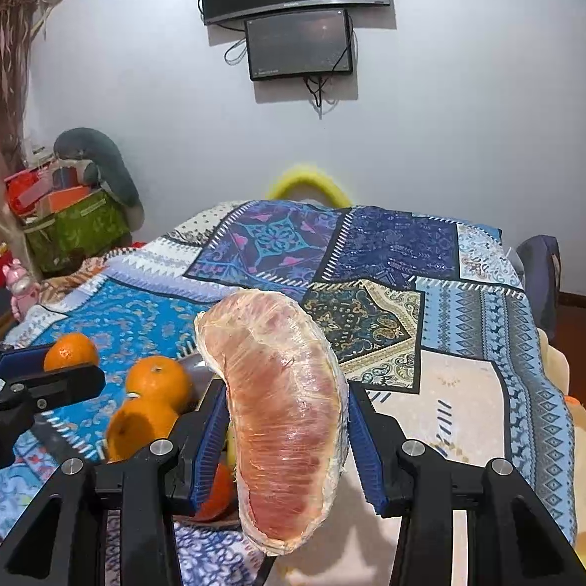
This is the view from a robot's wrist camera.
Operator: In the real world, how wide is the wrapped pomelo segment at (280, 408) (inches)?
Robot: Roughly 1.7 in.
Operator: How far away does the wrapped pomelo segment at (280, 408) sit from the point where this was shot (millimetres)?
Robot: Roughly 101 mm.
